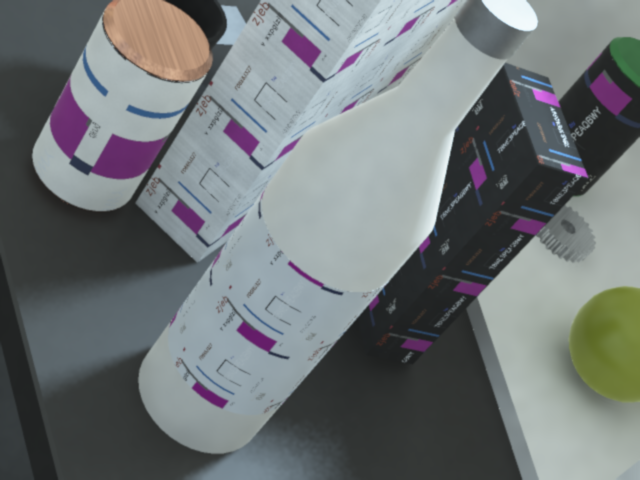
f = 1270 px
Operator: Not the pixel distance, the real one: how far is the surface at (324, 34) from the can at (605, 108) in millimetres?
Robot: 361 mm
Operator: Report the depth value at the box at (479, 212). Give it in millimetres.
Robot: 728 mm
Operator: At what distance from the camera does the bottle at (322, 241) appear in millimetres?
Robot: 580 mm
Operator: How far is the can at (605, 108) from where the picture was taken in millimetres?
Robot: 960 mm
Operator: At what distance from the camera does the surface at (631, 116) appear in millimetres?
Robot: 958 mm
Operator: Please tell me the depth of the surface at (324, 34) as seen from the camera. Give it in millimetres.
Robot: 669 mm
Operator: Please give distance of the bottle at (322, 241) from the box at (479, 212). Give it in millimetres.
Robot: 174 mm
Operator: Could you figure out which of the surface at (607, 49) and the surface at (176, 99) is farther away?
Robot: the surface at (607, 49)
